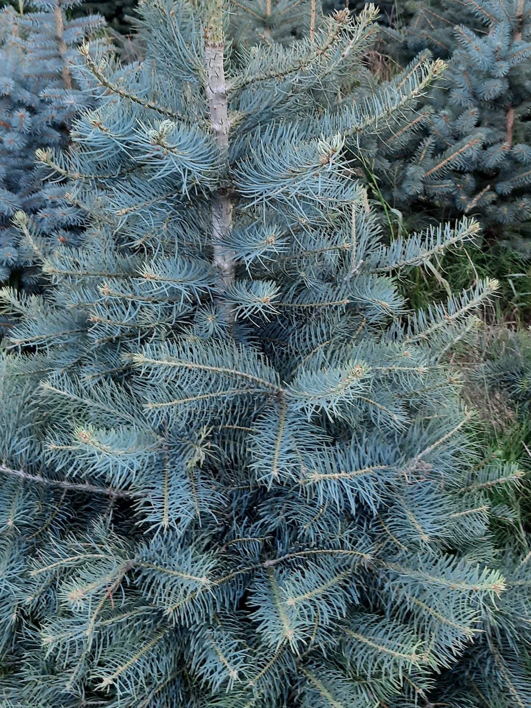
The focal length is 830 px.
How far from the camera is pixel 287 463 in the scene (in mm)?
1623

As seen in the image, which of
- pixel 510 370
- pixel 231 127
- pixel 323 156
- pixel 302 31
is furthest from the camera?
pixel 302 31

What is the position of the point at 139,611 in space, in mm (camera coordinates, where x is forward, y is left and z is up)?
(1723, 253, -513)

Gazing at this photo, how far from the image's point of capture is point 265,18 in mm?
3641

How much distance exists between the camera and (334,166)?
150cm

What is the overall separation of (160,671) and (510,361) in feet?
4.84

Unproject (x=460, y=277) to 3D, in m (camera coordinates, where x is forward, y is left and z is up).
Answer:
(3.68, -0.87, 0.34)

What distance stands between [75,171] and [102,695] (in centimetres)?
113

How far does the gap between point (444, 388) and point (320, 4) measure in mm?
2978

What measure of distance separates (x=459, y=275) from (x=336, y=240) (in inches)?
80.5

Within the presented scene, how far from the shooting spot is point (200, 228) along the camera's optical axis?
1747 millimetres

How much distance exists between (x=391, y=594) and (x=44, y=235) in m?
1.93

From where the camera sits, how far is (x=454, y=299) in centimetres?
212

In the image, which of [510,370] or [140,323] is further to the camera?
[510,370]

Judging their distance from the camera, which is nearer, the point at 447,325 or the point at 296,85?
the point at 296,85

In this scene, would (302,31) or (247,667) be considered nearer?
(247,667)

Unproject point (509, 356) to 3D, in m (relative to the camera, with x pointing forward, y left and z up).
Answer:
(2.69, -0.78, 0.00)

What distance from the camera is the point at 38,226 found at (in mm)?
3037

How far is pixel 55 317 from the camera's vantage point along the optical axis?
187 cm

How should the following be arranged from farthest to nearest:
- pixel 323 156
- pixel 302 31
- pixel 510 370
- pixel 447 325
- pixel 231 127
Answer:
1. pixel 302 31
2. pixel 510 370
3. pixel 447 325
4. pixel 231 127
5. pixel 323 156

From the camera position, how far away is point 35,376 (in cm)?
198

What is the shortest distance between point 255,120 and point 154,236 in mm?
325

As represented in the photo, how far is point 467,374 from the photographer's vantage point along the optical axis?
108 inches
